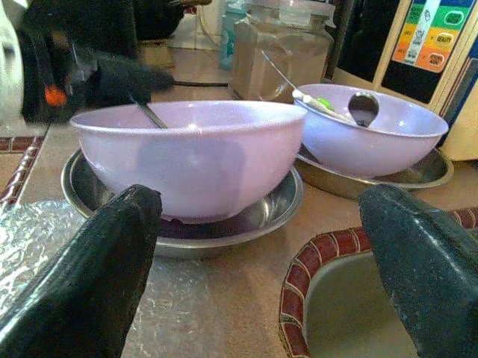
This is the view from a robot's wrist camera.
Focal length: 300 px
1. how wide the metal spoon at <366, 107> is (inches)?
Around 0.9 in
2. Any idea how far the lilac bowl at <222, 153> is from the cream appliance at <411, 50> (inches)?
Around 11.9 in
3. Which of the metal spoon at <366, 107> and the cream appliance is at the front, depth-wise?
The metal spoon
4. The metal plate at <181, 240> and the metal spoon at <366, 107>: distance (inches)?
Around 6.2 in
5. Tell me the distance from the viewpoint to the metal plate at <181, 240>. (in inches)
Around 6.0 in
